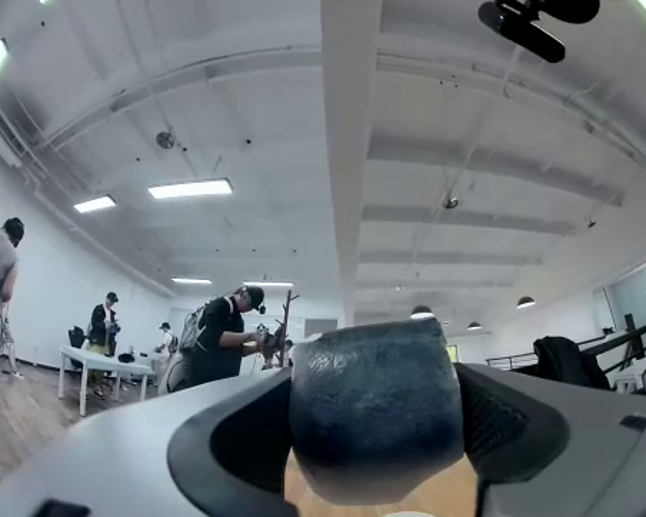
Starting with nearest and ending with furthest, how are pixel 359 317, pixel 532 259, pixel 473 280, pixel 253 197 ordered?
pixel 253 197 → pixel 532 259 → pixel 473 280 → pixel 359 317

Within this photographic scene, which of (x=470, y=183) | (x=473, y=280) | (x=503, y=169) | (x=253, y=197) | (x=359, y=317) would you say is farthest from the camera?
(x=359, y=317)

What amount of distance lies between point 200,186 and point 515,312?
8.706m

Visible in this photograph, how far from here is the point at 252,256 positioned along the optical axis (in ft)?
19.026

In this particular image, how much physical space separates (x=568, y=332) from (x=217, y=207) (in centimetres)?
914.8

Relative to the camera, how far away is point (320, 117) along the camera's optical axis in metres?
2.433

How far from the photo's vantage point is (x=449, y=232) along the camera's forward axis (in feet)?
13.434

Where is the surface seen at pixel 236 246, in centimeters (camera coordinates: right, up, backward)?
(-214.9, 30.3, -540.3)

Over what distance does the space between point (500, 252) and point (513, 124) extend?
12.756 feet

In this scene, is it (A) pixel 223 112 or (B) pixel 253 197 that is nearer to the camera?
(A) pixel 223 112

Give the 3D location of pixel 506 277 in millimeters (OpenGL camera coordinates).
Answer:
(6057, -626, -5548)

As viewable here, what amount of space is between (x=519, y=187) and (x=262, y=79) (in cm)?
419.9

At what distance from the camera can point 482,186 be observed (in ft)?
9.540

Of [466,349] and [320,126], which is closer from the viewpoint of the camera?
[320,126]

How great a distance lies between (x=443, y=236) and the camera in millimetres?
4254

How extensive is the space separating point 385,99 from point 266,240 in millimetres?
3847

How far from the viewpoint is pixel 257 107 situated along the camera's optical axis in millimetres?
2367

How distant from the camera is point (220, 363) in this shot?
5.100ft

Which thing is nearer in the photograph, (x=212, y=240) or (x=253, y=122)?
(x=253, y=122)

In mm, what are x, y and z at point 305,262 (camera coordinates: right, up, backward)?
(-483, -94, -5896)

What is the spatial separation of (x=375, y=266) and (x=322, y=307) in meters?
2.009

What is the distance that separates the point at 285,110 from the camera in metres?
2.389

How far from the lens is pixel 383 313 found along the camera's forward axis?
785.7 cm
